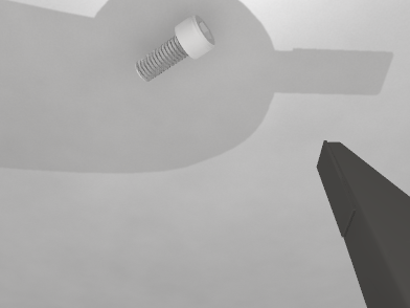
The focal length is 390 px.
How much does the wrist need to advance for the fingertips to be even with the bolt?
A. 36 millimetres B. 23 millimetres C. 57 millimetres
C. 57 millimetres
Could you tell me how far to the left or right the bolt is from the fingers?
5 millimetres to the right
